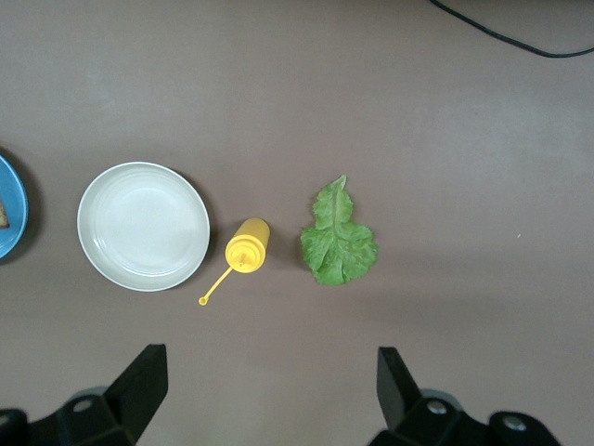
[INFO] lens-to-lettuce leaf at (337, 237) distance: 21.8 inches
[INFO] depth at point (142, 431): 5.0 inches
[INFO] point-to-point distance point (565, 18)–the lettuce leaf at (337, 237): 18.1 inches
[INFO] line length point (129, 137) to point (294, 278): 13.1 inches
[INFO] sensor-to-point (565, 18) distance: 20.5 inches
[INFO] point (294, 278) observed depth: 22.9 inches
[INFO] point (221, 354) distance from viewpoint: 23.8 inches
[INFO] point (242, 134) camera depth: 21.3 inches
